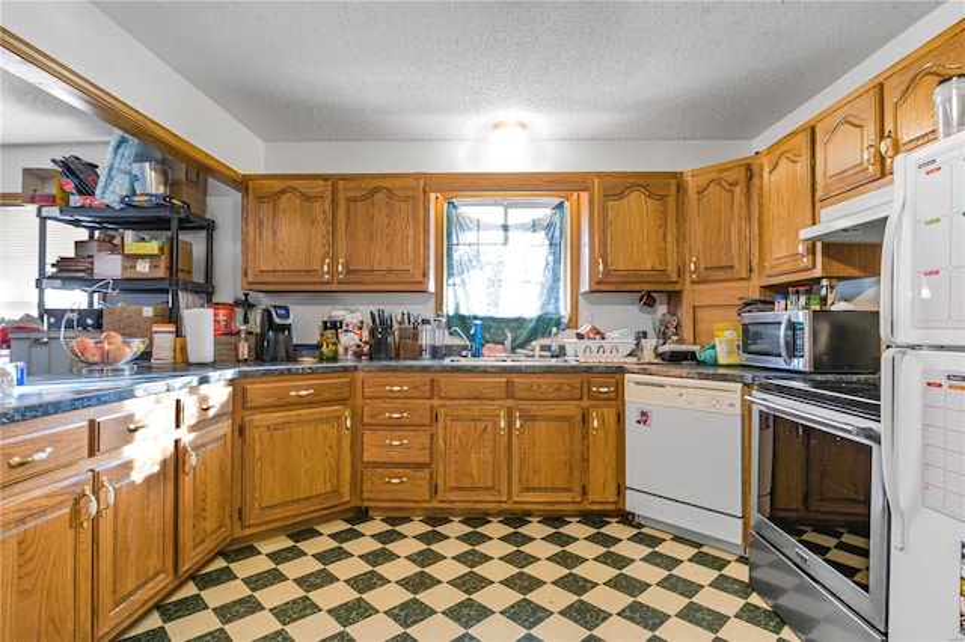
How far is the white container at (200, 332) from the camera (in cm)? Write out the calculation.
Edge pixels: (198, 307), (198, 364)
Physical span ≈ 31.2 cm
Apparent span = 364 − 307 = 57 px
Focal length ≈ 460 px
Depth = focal length × physical span / apparent span = 460 × 31.2 / 57 = 251.8 cm
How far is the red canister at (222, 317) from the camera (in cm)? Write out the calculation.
Edge pixels: (222, 302), (222, 335)
Physical span ≈ 20.3 cm
Apparent span = 335 − 302 = 33 px
Depth = focal length × physical span / apparent span = 460 × 20.3 / 33 = 283.0 cm
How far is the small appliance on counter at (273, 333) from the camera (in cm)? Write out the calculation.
Edge pixels: (274, 305), (276, 362)
Physical span ≈ 35.5 cm
Apparent span = √((276 − 274)² + (362 − 305)²) = 57 px
Depth = focal length × physical span / apparent span = 460 × 35.5 / 57 = 286.5 cm
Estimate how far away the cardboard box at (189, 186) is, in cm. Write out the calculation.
Edge pixels: (167, 158), (204, 214)
Physical span ≈ 43.6 cm
Apparent span = √((204 − 167)² + (214 − 158)²) = 67 px
Depth = focal length × physical span / apparent span = 460 × 43.6 / 67 = 299.3 cm
